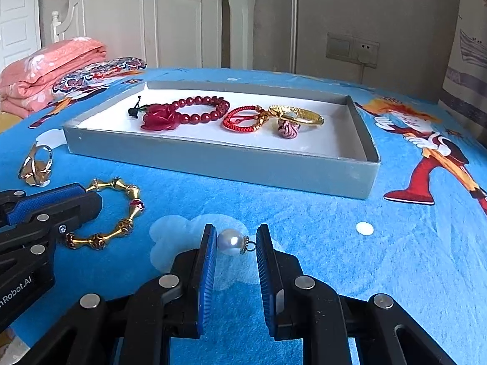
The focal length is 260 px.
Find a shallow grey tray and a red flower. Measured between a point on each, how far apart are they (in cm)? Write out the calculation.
Shallow grey tray: pixel (350, 176), depth: about 16.6 cm
Red flower: pixel (160, 116), depth: about 26.5 cm
Offset in the image plane: about 17.2 cm
Depth offset = 26.5 - 16.6 = 9.9 cm
Distance = sqrt(offset in the image plane^2 + depth offset^2) = sqrt(17.2^2 + 9.9^2) = 19.8 cm
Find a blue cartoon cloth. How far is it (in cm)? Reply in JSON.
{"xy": [447, 236], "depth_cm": 13.5}
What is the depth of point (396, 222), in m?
0.154
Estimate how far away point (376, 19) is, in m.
0.619
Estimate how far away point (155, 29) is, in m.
0.956
